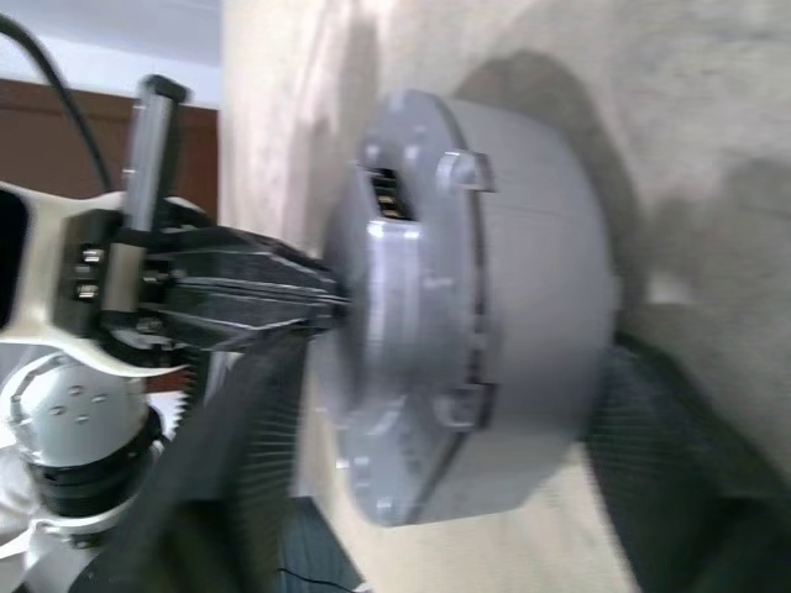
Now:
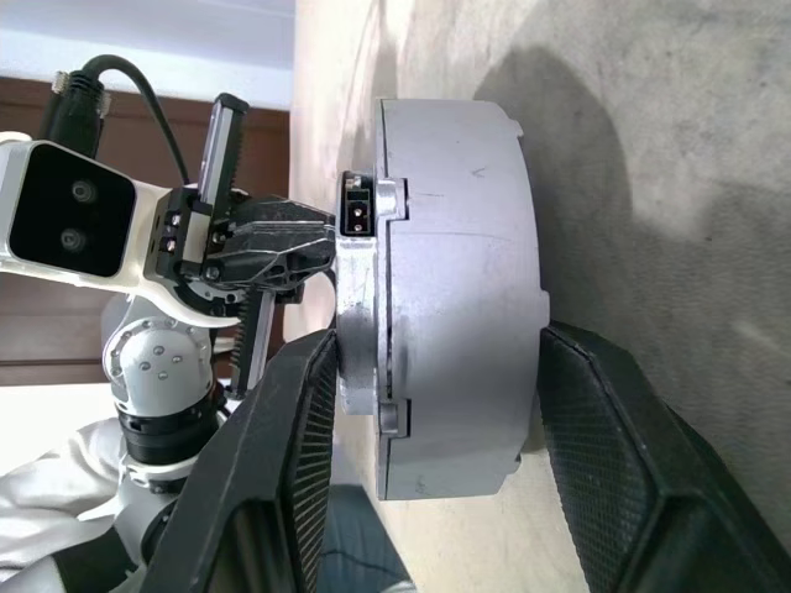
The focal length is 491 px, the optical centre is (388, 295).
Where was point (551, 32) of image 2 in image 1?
[554, 42]
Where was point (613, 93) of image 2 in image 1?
[637, 111]
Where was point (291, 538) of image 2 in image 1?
on the gripper
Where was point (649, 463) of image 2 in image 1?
on the gripper
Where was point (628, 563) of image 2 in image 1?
on the gripper
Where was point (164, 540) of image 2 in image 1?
on the gripper
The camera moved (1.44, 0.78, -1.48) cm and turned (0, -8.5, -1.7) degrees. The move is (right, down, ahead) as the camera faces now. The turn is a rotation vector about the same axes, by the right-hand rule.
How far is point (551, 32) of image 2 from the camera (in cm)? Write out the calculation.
Same point in image 1: (554, 42)
Lens distortion: small
Corrected for the turn = (554, 42) rotated by (0, 8.5, 1.7) degrees = (648, 32)
Shift in x = 648 − 551 = 97 px
Pixels from centre = 648 − 388 = 260 px
Depth = (focal length × move right − pixels from centre × move ahead) ÷ shift = (491 × 1.44 − 260 × (-1.48)) ÷ 97 = (707.04 − (-384.8)) ÷ 97 = 1091.84 ÷ 97 = 11.3 cm
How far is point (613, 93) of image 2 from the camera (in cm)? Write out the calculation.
Same point in image 1: (637, 111)
Lens distortion: small
Corrected for the turn = (637, 111) rotated by (0, 8.5, 1.7) degrees = (743, 103)
Shift in x = 743 − 613 = 130 px
Pixels from centre = 743 − 388 = 355 px
Depth = (focal length × move right − pixels from centre × move ahead) ÷ shift = (491 × 1.44 − 355 × (-1.48)) ÷ 130 = (707.04 − (-525.4)) ÷ 130 = 1232.44 ÷ 130 = 9.5 cm
